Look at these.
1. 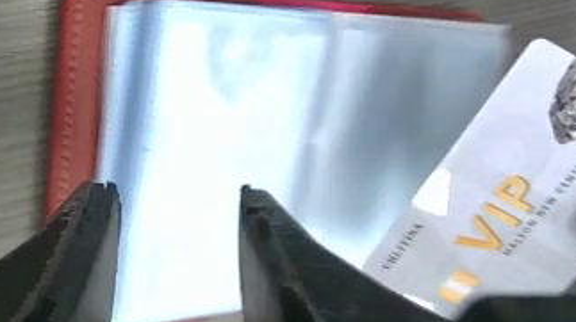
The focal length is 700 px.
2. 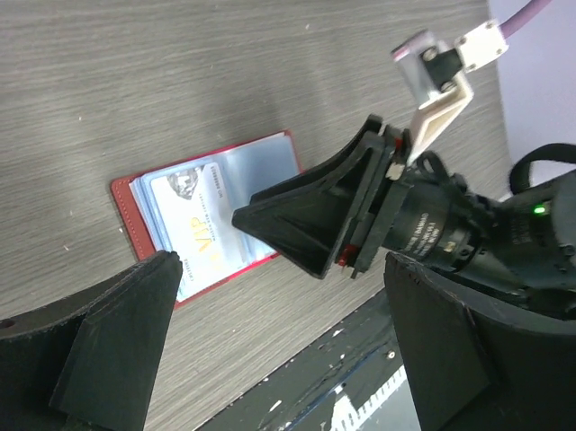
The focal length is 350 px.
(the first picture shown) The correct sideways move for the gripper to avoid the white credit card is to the left.
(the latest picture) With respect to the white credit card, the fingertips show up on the right side of the frame.
